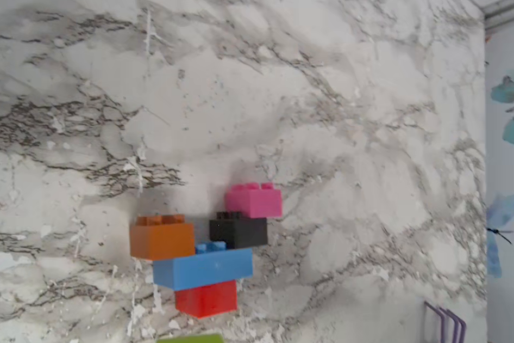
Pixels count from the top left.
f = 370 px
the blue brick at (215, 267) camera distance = 24.4cm
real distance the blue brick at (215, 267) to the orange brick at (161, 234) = 4.5cm
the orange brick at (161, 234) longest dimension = 4.1cm
